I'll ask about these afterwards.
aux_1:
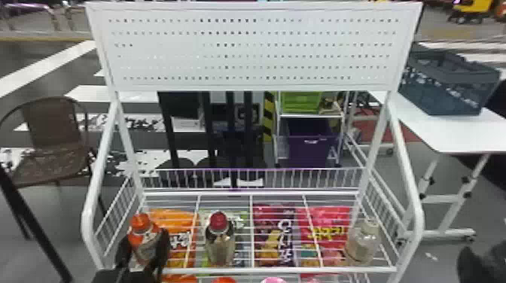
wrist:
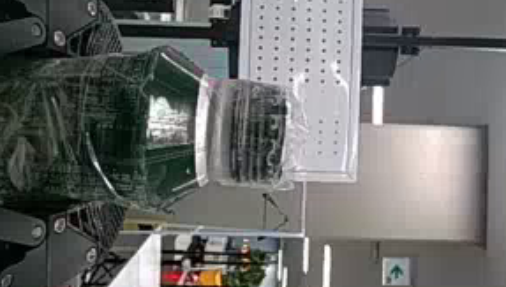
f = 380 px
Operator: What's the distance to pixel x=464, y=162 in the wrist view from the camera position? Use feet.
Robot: Pixel x=464, y=162 in the wrist view sits about 7.5ft away.
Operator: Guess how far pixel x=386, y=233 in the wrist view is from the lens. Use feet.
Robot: 7.3ft from the camera.
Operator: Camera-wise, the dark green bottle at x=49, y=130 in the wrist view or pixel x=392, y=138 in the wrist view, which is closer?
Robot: The dark green bottle at x=49, y=130 in the wrist view is nearer the lens.
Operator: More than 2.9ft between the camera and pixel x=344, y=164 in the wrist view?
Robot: no
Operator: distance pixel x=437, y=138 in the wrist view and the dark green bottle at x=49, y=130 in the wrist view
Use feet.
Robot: Looks like 8.1ft.
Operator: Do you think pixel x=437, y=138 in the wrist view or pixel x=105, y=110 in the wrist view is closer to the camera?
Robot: Pixel x=105, y=110 in the wrist view is nearer the lens.
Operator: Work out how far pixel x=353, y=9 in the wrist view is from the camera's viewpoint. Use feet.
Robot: 1.9ft, roughly.
